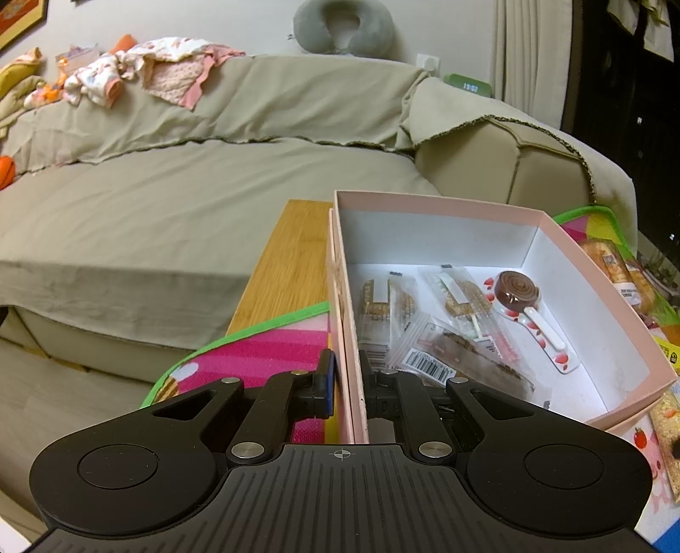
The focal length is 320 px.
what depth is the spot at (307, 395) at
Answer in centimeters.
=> 9.2 centimeters
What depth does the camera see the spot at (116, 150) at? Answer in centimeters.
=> 83.5 centimeters
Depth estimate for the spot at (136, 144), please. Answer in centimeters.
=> 83.2 centimeters
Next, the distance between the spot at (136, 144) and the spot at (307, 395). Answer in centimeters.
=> 111.5 centimeters
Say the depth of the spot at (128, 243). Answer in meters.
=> 0.435 meters
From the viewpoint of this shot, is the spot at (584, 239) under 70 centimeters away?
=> yes
